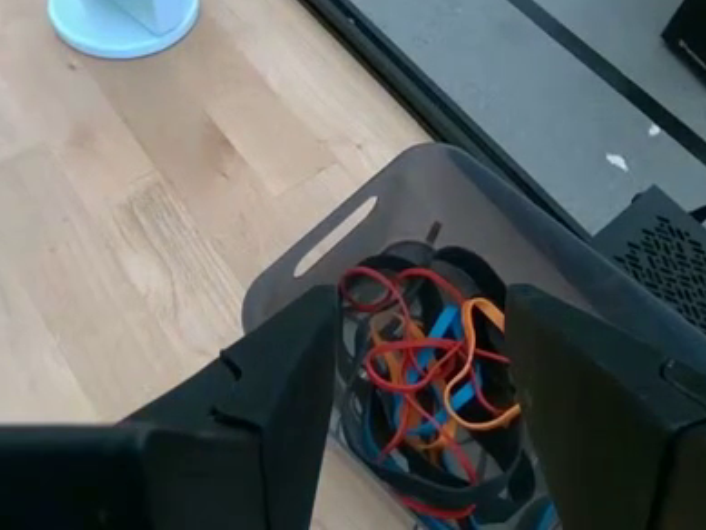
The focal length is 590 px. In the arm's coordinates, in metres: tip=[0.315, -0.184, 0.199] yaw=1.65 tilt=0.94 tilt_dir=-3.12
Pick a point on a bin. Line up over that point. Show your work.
Bin: at (378, 222)
Spot straight below the gripper: (356, 460)
Error right in the image ≈ 0.010 m
Error up in the image ≈ 0.117 m
Image right, in the arm's axes = (cos(yaw), sin(yaw)) = (cos(1.65), sin(1.65)) = (-0.079, 0.997)
Image up, in the arm's axes = (-sin(yaw), cos(yaw)) = (-0.997, -0.079)
Move = error right * image right + error up * image up = 0.010 * (-0.079, 0.997) + 0.117 * (-0.997, -0.079) = (-0.117, 0.001) m
New position = tip + move = (0.315, -0.184) + (-0.117, 0.001) = (0.198, -0.183) m
Distance to move = sqrt((-0.117)^2 + 0.001^2) = 0.117 m
Lined up to begin with (within 0.02 m)? 0.117 >= 0.02, so no
